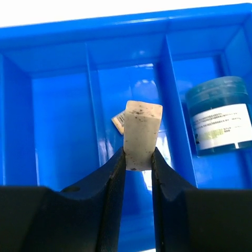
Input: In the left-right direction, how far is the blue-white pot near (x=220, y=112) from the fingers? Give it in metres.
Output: Estimate: 0.075 m to the right.
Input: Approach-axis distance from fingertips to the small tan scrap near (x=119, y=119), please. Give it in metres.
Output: I'd say 0.071 m.
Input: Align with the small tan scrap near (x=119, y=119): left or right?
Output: Should be left.
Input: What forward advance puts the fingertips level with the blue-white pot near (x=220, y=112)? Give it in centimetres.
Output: 5.3 cm along the approach axis.
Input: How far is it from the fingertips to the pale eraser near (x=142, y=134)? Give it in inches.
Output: About 1.3 in straight-line.
